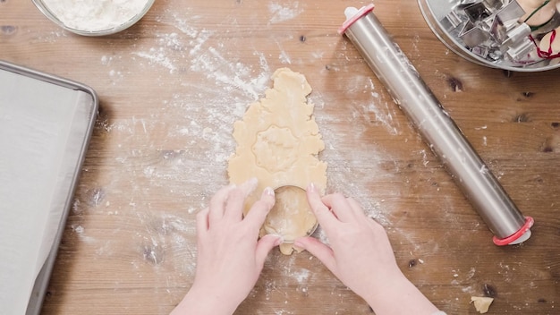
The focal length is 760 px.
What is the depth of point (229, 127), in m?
1.054
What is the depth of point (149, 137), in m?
1.052
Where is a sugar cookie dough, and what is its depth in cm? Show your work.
Pixel: (281, 148)
Edge pixels: (281, 68), (283, 252)
Size in the image = sqrt((283 - 281)^2 + (252 - 68)^2) = 184 px
Actual size: about 25.4 cm
Distance = focal length * actual size / size in the image = 760 * 25.4 / 184 = 104.9 cm
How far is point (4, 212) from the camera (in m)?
0.987
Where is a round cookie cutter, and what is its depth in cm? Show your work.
Pixel: (280, 203)
Edge pixels: (287, 185), (292, 242)
Size in the image = sqrt((292 - 287)^2 + (242 - 185)^2) = 57 px
Actual size: about 7.9 cm
Distance = focal length * actual size / size in the image = 760 * 7.9 / 57 = 105.3 cm
